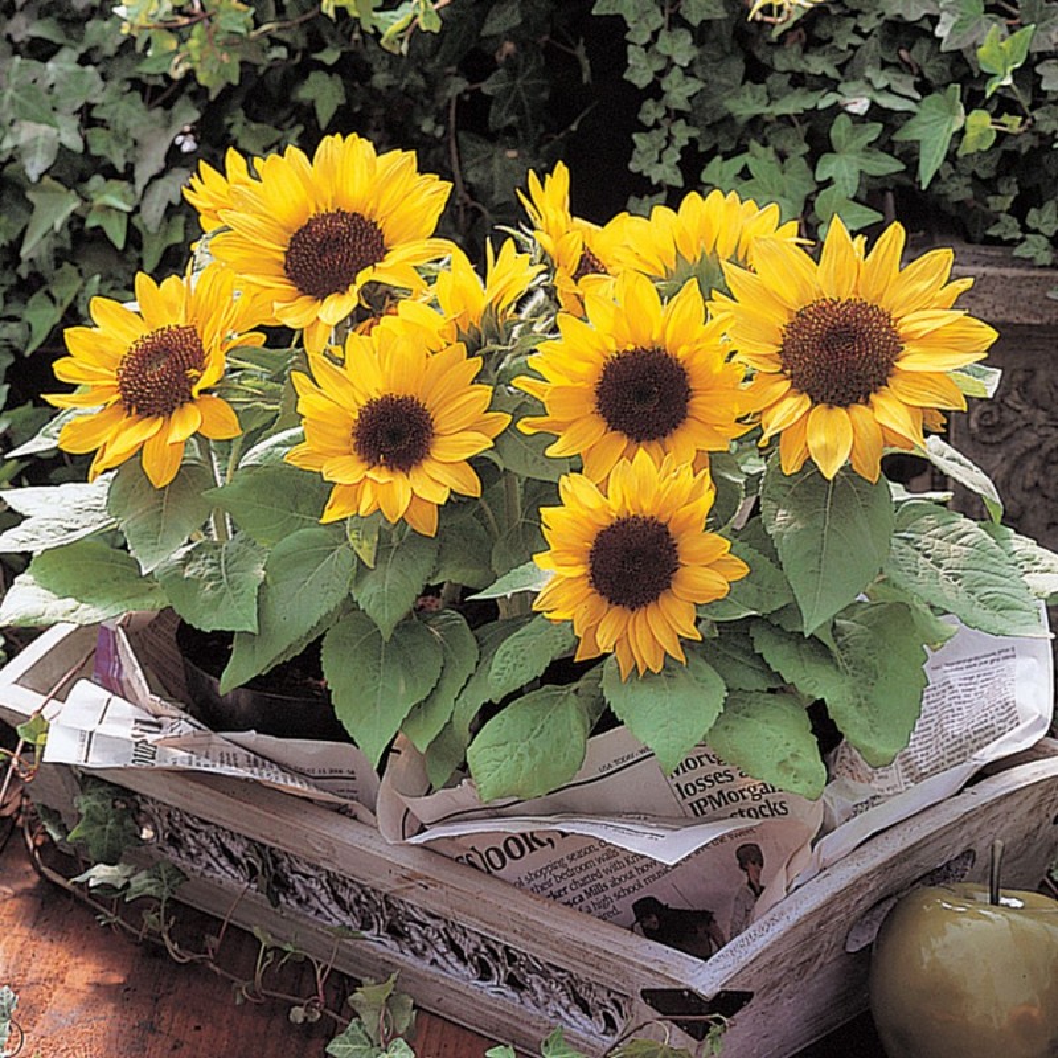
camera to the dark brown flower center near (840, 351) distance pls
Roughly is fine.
1.2 metres
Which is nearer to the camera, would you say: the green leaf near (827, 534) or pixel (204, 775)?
the green leaf near (827, 534)
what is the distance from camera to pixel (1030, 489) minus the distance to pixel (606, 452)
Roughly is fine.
0.5 metres
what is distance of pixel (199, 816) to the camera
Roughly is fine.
1.4 metres
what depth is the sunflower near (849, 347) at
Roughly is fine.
1.2 metres
